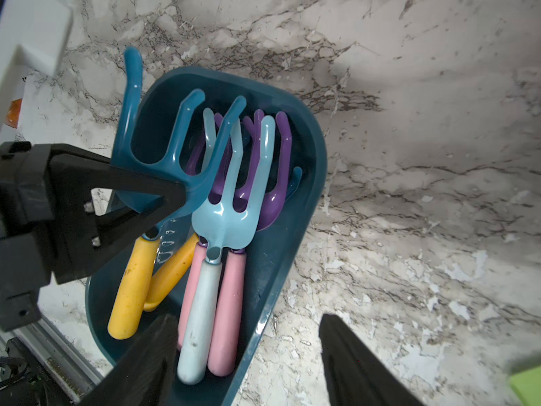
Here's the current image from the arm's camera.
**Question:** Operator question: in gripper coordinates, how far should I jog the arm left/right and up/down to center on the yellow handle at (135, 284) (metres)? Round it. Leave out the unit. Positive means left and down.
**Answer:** [0.08, 0.04]

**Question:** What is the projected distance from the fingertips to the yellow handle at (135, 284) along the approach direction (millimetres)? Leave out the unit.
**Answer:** 68

